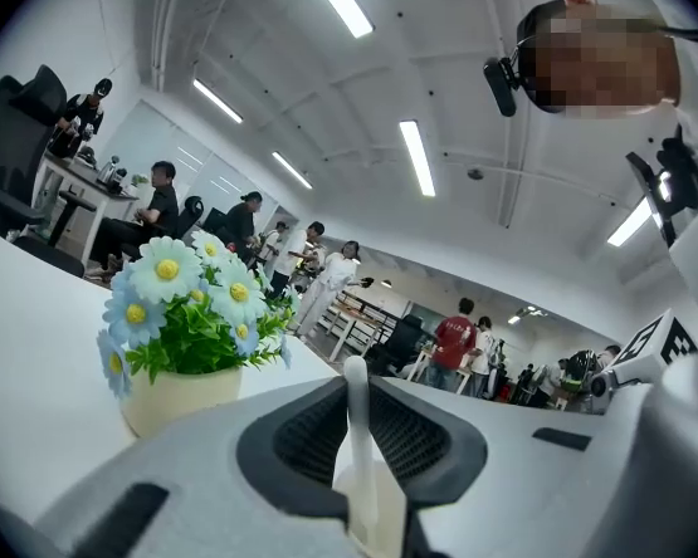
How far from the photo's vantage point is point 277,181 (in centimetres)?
494.0

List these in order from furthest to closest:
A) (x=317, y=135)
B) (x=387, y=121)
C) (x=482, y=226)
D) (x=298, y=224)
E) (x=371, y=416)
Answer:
(x=298, y=224) > (x=317, y=135) > (x=482, y=226) > (x=387, y=121) > (x=371, y=416)

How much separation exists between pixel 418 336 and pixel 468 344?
42.00 inches

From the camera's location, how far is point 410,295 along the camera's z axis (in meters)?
4.621

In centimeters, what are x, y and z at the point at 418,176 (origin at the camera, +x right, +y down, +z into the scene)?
(93.7, -142.1, 234.9)

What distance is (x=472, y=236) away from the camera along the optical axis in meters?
3.156

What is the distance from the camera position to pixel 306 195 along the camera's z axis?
573.1cm

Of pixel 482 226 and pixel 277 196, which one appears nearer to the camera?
pixel 482 226

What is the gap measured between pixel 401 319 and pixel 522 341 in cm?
371.4

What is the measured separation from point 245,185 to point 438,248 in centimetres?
482.4

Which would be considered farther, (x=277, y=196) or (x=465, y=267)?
(x=277, y=196)

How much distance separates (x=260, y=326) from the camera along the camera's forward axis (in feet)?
0.479

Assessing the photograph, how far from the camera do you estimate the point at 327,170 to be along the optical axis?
16.144ft

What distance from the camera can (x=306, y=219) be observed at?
19.135ft

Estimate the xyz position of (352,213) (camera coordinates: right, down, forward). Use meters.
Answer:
(0.090, -1.721, 4.804)

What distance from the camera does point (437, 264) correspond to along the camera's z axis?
132.66 inches

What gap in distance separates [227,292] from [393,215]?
14.656 ft

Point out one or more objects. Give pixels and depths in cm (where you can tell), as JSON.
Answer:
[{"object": "thin white toothbrush", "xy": [354, 399], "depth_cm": 9.2}, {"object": "flower pot", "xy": [179, 342]}]
